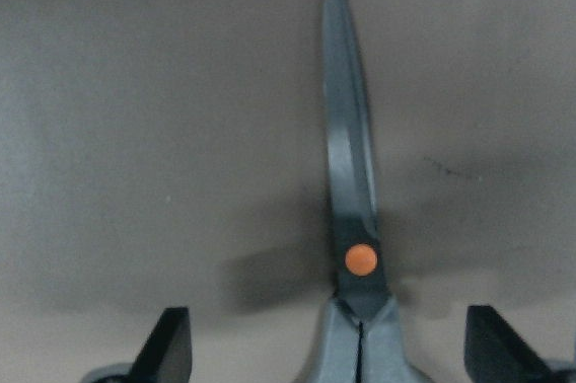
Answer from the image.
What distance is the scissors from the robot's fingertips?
3 cm.
